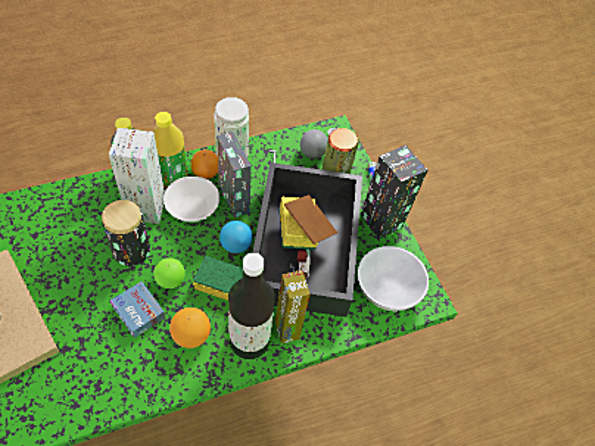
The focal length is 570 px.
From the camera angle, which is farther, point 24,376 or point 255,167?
point 255,167

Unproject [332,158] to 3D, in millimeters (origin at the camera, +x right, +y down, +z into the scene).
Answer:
(74, -139, 1241)

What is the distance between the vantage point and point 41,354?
100.3cm

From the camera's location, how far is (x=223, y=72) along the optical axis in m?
2.450

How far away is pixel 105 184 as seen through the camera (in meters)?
1.255

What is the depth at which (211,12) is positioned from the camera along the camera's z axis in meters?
2.667

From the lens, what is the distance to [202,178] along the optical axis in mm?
1244

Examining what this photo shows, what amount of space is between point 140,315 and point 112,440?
72.0cm

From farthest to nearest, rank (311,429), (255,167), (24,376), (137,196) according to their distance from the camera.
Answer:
(311,429)
(255,167)
(137,196)
(24,376)

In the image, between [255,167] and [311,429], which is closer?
[255,167]

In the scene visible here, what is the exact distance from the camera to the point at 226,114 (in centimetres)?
120.2

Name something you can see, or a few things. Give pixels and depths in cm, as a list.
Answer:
- box (292,306): 95.5 cm
- tile (311,220): 114.0 cm
- jar (125,233): 105.0 cm

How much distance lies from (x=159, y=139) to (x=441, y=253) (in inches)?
47.90

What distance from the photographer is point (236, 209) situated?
3.981ft

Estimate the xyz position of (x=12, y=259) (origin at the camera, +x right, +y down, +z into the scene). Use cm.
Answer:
(-56.9, 7.3, 111.7)

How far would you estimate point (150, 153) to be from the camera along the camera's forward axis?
1.071m

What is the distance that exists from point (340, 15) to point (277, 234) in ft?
6.008

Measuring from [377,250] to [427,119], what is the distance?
4.515ft
